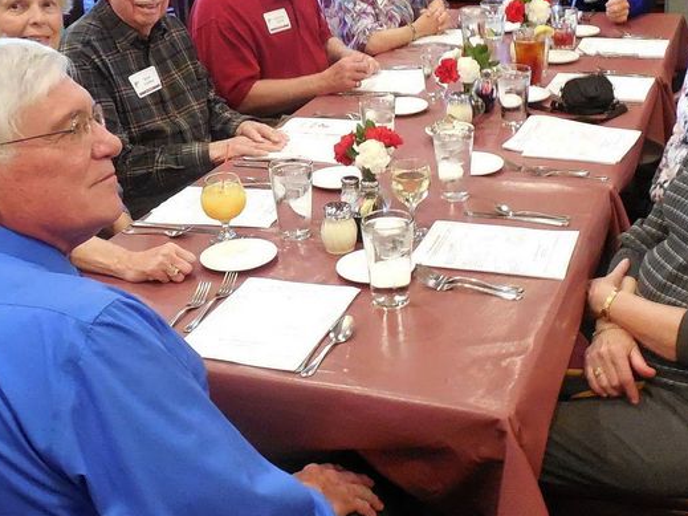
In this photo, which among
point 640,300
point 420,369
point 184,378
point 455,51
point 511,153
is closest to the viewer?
point 184,378

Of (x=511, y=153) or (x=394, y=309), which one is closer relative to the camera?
(x=394, y=309)

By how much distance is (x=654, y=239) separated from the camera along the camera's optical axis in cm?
206

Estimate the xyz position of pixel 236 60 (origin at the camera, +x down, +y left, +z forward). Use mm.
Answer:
(-699, 380, 3343)

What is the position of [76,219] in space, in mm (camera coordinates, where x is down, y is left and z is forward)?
(-52, 357, 1275)

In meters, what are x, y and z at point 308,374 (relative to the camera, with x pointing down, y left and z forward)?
(0.18, 0.05, 1.46)

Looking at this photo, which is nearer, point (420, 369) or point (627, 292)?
point (420, 369)

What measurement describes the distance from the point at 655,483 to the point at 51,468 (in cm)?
105

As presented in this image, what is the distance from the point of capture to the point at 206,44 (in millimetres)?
3323

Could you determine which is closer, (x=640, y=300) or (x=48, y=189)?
(x=48, y=189)

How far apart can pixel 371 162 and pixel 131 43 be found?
1.24 m

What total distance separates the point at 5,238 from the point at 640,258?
1.37 metres

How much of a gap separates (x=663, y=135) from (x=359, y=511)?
88.2 inches

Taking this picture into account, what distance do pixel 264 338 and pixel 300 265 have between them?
296mm

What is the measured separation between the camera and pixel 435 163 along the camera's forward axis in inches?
91.4

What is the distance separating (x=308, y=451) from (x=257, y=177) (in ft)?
2.88

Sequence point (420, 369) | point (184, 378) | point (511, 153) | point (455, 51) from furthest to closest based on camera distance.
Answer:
point (455, 51) > point (511, 153) > point (420, 369) > point (184, 378)

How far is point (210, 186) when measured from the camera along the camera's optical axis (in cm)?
194

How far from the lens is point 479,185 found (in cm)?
219

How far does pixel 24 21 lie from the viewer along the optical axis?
2766 millimetres

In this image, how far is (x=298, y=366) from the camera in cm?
148

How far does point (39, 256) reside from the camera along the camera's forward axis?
4.04ft

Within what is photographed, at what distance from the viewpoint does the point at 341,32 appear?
3.88 m
